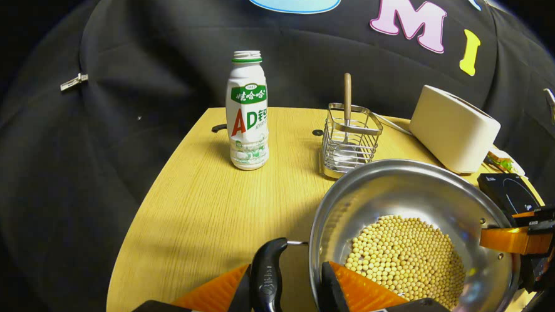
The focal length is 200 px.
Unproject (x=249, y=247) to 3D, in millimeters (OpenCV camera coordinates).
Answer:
(-32, 109, 195)

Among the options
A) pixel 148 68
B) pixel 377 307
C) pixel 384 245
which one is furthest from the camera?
pixel 148 68

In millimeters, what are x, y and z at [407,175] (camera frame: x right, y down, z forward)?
(163, 24, 217)

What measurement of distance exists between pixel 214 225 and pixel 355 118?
290 millimetres

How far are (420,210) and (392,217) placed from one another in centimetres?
4.9

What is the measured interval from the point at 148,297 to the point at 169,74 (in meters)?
0.59

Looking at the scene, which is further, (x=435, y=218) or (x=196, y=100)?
(x=196, y=100)

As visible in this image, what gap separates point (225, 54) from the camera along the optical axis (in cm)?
50.3

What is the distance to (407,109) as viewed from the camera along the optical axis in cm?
70.6

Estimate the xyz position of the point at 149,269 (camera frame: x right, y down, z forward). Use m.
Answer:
(-0.141, 0.130, 0.150)

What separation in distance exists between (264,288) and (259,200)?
16.0cm

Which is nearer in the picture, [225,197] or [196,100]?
[225,197]

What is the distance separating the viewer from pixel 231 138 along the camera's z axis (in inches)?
11.05

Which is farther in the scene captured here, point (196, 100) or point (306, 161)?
point (196, 100)

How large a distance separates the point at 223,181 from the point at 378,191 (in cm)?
21.0

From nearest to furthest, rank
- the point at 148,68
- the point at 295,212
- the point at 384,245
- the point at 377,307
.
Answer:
the point at 377,307 → the point at 384,245 → the point at 295,212 → the point at 148,68

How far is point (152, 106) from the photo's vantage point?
0.52 meters

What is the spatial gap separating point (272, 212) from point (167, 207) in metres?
0.14

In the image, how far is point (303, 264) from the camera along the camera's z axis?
17.9 centimetres

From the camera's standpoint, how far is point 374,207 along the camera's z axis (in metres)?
0.22

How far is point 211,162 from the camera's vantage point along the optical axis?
0.32m

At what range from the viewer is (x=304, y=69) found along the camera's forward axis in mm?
583

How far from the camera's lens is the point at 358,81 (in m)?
0.62
